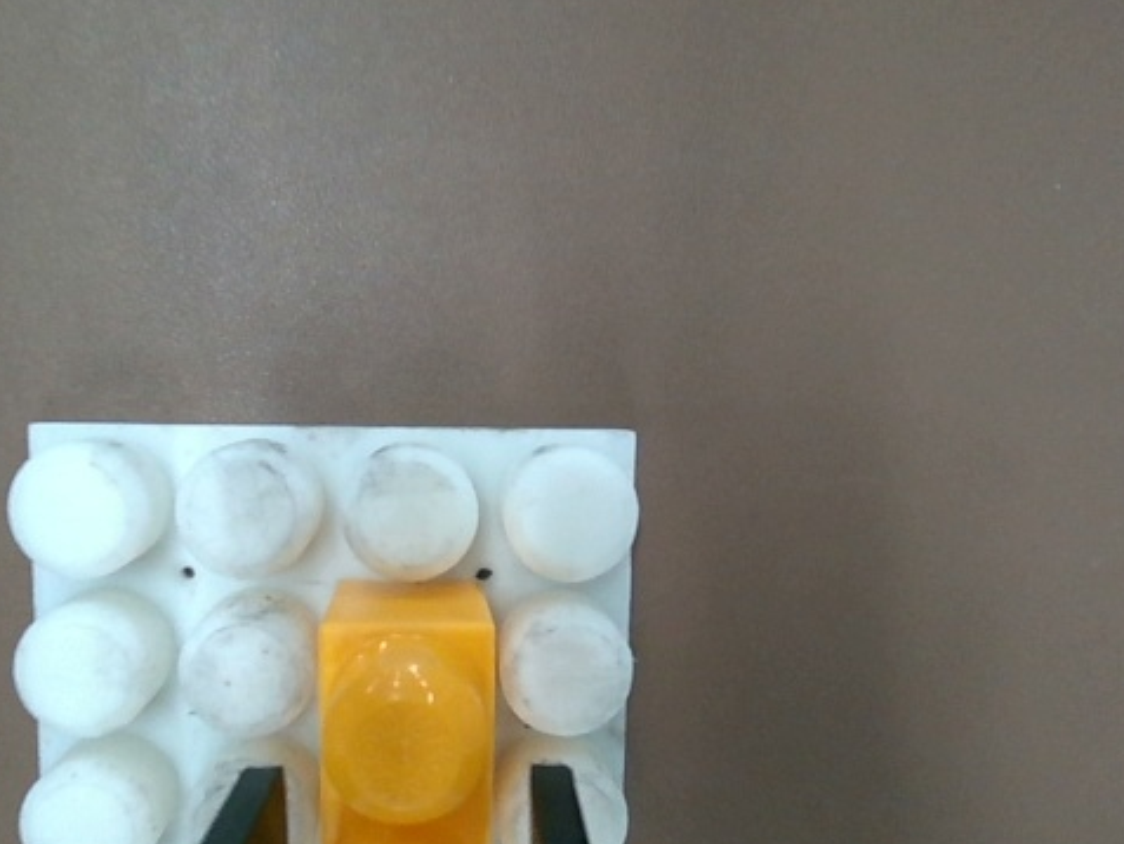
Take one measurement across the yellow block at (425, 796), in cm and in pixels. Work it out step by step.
Physical size ≈ 2.9 cm
Edges: (321, 798), (493, 795)
Size in the image = √((493 - 321)² + (798 - 795)²) = 172 px
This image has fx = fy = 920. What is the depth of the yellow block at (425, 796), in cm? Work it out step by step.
Depth = focal length × physical size / size in the image = 920 × 2.9 / 172 = 15.5 cm
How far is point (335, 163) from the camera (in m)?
0.19
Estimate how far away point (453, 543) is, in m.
0.18
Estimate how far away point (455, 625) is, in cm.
15.7
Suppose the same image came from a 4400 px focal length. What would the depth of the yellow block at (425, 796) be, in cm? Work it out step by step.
Depth = focal length × physical size / size in the image = 4400 × 2.9 / 172 = 74.2 cm
